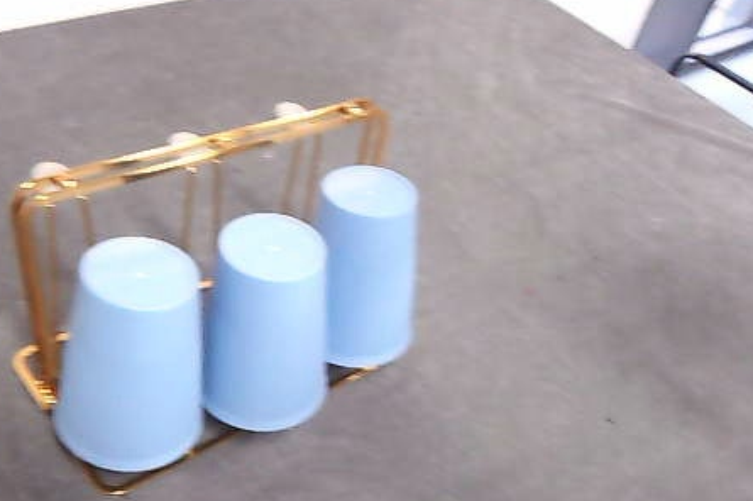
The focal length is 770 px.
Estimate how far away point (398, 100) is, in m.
0.821
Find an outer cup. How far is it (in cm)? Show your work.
Location: (127, 412)
Endpoints: (128, 237), (128, 471)
Size in pixels = 471 - 237 = 234 px
Physical size ≈ 12.6 cm
Distance = focal length · physical size / size in pixels = 770 · 12.6 / 234 = 41.5 cm
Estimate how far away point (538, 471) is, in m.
0.526
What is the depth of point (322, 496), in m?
0.483
